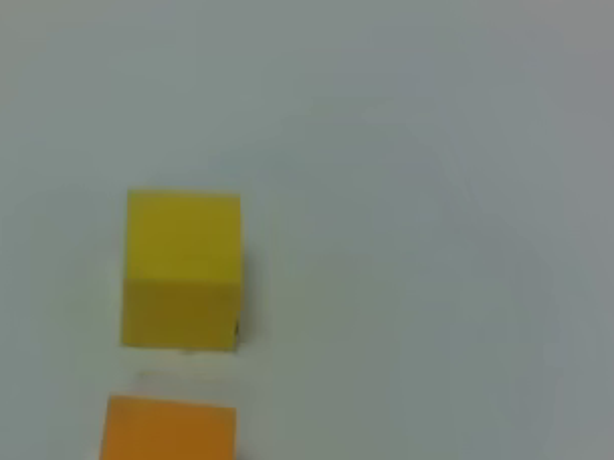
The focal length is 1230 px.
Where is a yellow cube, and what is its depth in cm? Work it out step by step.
Pixel: (182, 289)
Edge pixels: (179, 348), (187, 193)
Span in pixels = sqrt((187 - 179)^2 + (348 - 193)^2) = 155 px
True span: about 5.6 cm
Depth = focal length * true span / span in pixels = 1230 * 5.6 / 155 = 44.4 cm
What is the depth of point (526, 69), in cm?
55.2
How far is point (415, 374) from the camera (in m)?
0.444
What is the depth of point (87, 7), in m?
0.561
